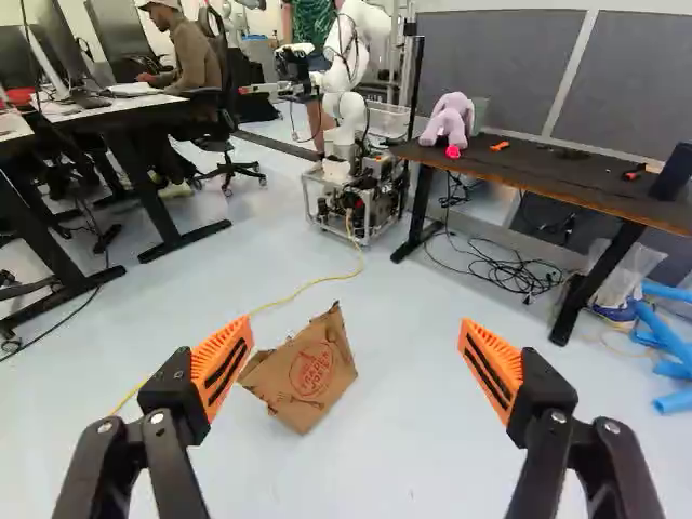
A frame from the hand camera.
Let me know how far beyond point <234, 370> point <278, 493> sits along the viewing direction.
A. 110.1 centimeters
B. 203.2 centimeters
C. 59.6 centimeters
C. 59.6 centimeters
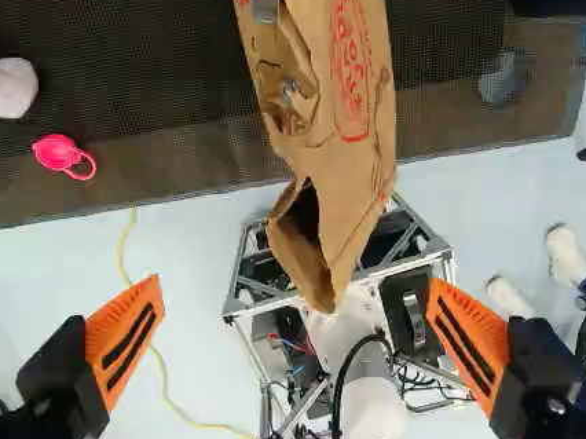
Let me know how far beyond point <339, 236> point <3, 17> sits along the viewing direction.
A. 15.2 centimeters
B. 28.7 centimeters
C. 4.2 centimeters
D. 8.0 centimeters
A. 15.2 centimeters
